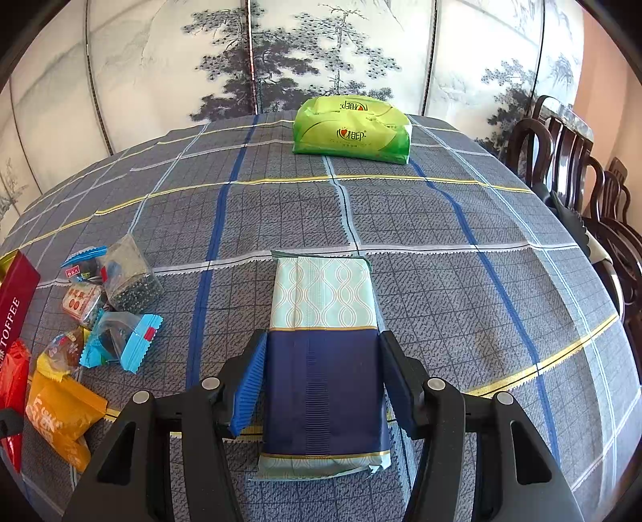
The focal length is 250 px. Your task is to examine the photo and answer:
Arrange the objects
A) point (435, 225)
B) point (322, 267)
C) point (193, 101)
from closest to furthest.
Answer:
point (322, 267), point (435, 225), point (193, 101)

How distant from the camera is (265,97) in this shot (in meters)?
0.489

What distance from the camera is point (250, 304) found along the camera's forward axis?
14.0cm

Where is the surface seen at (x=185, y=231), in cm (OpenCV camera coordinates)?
(-11.4, -3.4, 18.3)

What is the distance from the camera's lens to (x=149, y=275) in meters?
0.127

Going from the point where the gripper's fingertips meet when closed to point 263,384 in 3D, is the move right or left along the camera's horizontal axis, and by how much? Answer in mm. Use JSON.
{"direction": "left", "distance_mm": 27}

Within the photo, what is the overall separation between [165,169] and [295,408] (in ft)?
1.100

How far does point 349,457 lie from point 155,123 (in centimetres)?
78.4

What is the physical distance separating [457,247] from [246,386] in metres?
0.175

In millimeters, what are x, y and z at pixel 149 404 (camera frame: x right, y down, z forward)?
(-57, 43, 58)

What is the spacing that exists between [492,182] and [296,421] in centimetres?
34.1

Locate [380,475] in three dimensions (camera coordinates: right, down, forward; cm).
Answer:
(2.7, 9.3, 8.2)

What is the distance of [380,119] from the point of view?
0.235 meters

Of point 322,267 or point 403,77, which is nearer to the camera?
point 322,267

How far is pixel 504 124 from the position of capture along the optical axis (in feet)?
2.004

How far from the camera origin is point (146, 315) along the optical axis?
4.70 inches

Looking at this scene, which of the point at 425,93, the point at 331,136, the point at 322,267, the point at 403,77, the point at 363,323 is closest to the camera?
the point at 363,323

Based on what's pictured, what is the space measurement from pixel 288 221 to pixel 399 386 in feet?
0.478

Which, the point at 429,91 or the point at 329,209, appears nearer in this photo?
the point at 329,209

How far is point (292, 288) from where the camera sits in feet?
0.422

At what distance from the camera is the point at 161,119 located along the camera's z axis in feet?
1.541

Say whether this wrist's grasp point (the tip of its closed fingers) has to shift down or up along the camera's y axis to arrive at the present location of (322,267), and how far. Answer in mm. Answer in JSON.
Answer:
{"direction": "up", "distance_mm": 39}

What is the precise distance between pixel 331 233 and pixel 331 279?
0.187 feet

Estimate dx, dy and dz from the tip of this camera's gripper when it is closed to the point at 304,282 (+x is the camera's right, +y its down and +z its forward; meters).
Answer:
(-0.010, -0.031, 0.002)

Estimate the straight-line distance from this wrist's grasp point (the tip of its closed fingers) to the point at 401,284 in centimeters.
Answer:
6.1

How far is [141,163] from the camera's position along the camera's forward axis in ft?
0.975
